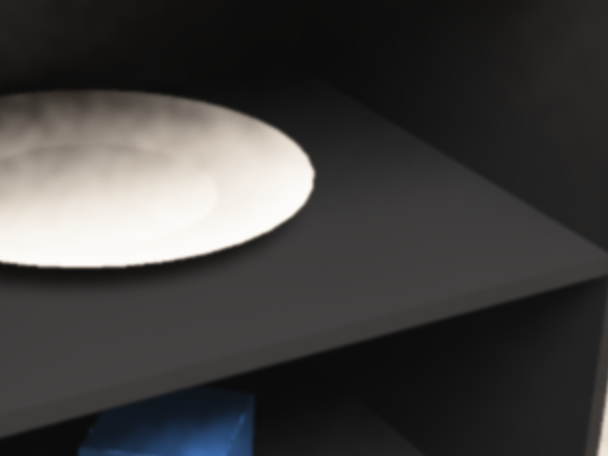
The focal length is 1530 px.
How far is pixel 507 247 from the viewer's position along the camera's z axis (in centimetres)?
63.4

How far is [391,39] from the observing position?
2.444ft

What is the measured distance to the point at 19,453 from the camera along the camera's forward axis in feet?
2.56

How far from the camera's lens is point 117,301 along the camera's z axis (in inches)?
22.69

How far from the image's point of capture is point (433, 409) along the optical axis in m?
0.77
